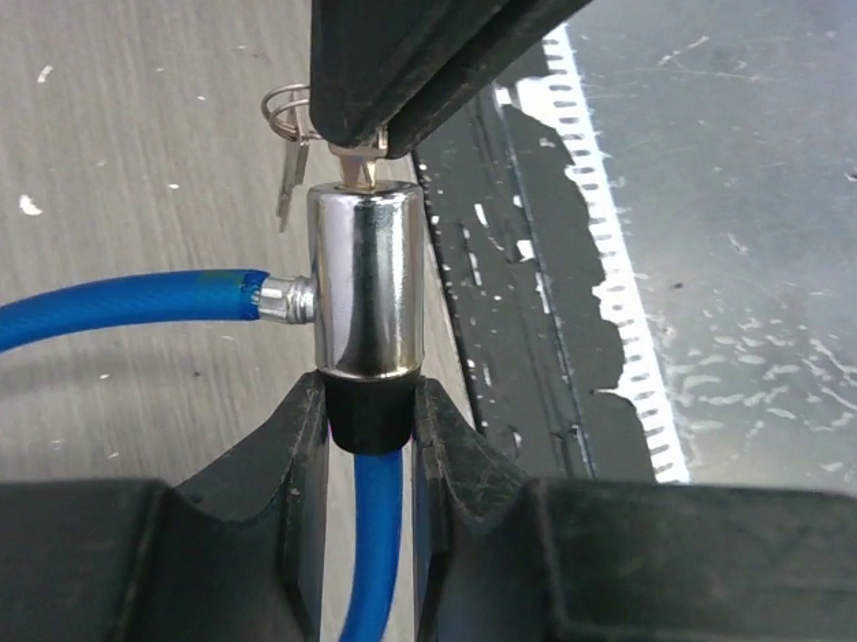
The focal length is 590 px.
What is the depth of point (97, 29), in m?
0.286
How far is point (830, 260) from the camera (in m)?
0.428
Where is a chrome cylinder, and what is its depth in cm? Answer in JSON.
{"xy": [366, 226], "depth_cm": 11.4}
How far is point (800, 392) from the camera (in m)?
0.395
